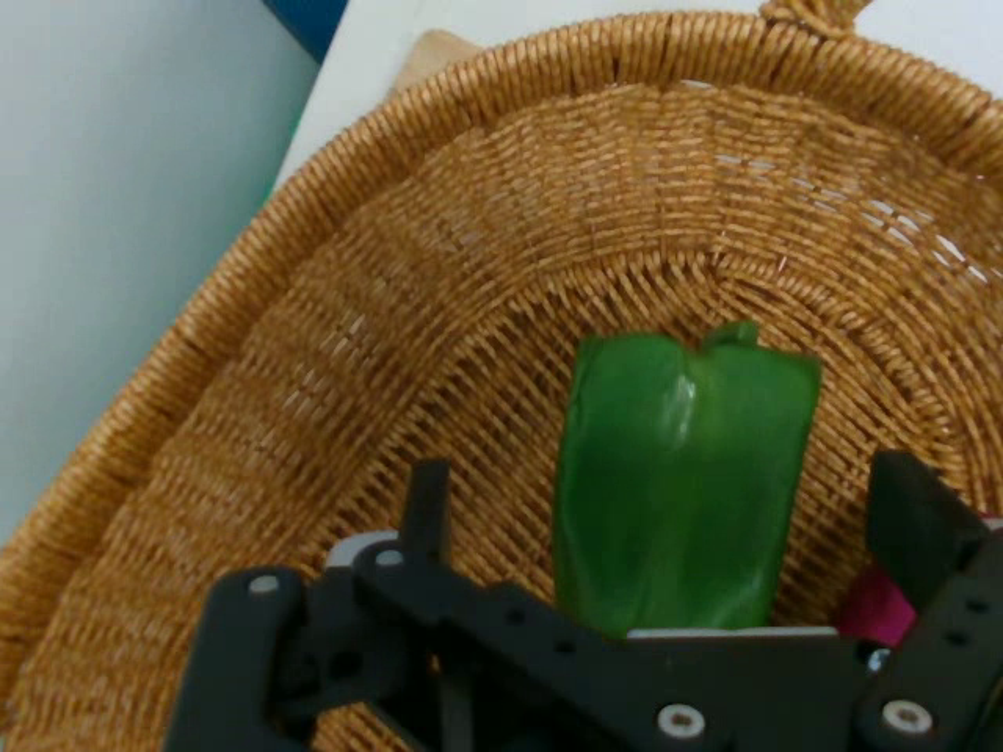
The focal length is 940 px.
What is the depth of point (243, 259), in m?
0.249
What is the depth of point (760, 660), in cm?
11.4
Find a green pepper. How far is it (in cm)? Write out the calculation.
Pixel: (685, 477)
Edges: (558, 455), (794, 498)
Apparent size = sqrt((794 - 558)**2 + (498 - 455)**2) = 240 px
Real size ~ 5.6 cm
Distance from the camera = focal length * real size / apparent size = 940 * 5.6 / 240 = 21.9 cm
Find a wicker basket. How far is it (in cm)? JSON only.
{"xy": [314, 359], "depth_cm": 29.0}
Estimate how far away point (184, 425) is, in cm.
26.8
